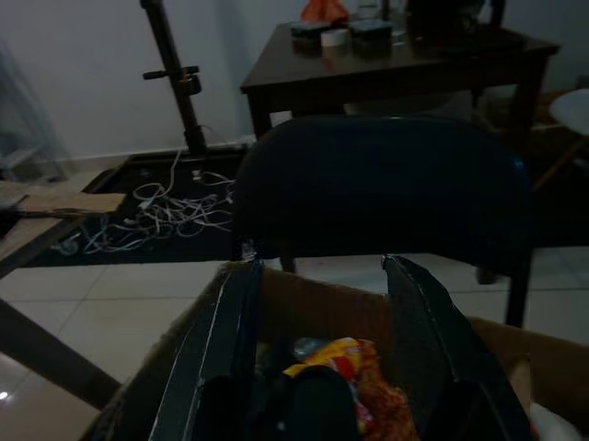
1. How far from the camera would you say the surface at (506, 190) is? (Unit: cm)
about 44.0 cm
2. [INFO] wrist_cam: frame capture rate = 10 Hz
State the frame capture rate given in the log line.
The frame capture rate is 10 Hz.
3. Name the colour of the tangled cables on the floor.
White
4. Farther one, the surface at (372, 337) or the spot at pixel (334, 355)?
the surface at (372, 337)
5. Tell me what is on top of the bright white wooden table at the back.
The table is dark, not white; several small items are on it.
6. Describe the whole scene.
A dimly lit room with a pale tiled floor is seen past dark gripper fingers, which are over an open cardboard box holding colourful items. Behind the box is a dark chair, with a dark wooden table beyond it. Tangled cables lie on a dark mat to the left.
